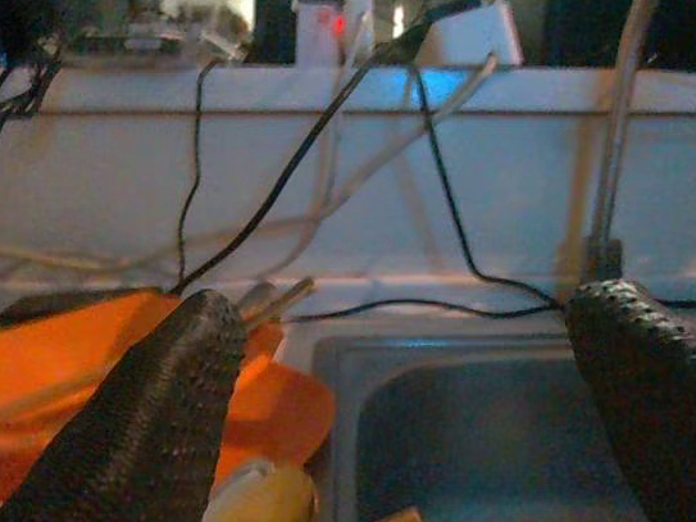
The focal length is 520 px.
- Pixel <617, 445> vs pixel <451, 216>: is the first one farther from the camera?
[A] Yes
[B] No
- [B]
- Tell me the distance between the camera and pixel <614, 150>.
[A] 43cm
[B] 82cm
- [A]
- What's the 3D distance pixel <617, 445> to pixel <451, 216>?
[A] 39cm
[B] 24cm
- [A]
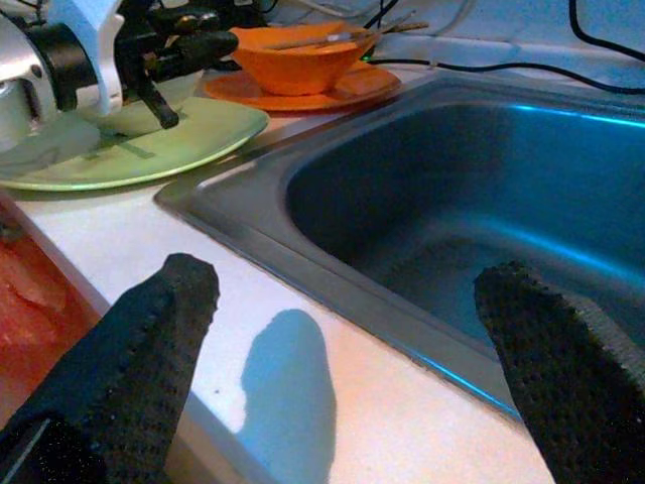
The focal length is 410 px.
- Pixel <399, 246> vs pixel <230, 171>: is the first one farther from the camera?
[A] Yes
[B] No
- [A]
- Tell me the distance between the camera and pixel <329, 383>.
[A] 32cm
[B] 147cm
[C] 69cm
[D] 15cm
- [D]
- What's the 3D distance pixel <399, 246> to pixel <296, 244>?
[A] 14cm
[B] 26cm
- [B]
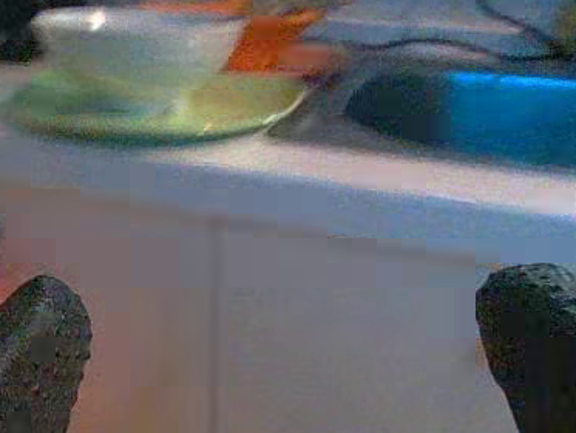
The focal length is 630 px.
- Pixel <553, 354> vs pixel <87, 178>: is the first one farther from the camera?
[A] No
[B] Yes
- [A]
- Tell me the distance between the camera and pixel <360, 67>.
[A] 40cm
[B] 72cm
[C] 128cm
[D] 230cm
- [B]
- What's the 3D distance pixel <295, 88> to pixel <553, 354>?
[A] 100cm
[B] 67cm
[C] 45cm
- [C]
